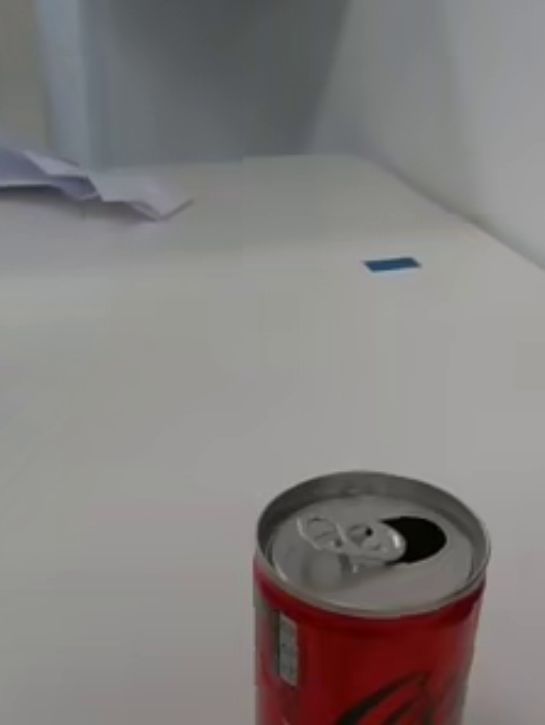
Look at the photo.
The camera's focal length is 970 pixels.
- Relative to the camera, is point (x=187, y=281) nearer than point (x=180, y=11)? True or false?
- true
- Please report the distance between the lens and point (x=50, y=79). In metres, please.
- 2.601 metres
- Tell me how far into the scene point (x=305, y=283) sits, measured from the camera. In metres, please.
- 0.629 metres
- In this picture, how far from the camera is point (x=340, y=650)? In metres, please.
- 0.192 metres
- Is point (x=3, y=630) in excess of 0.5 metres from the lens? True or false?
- false
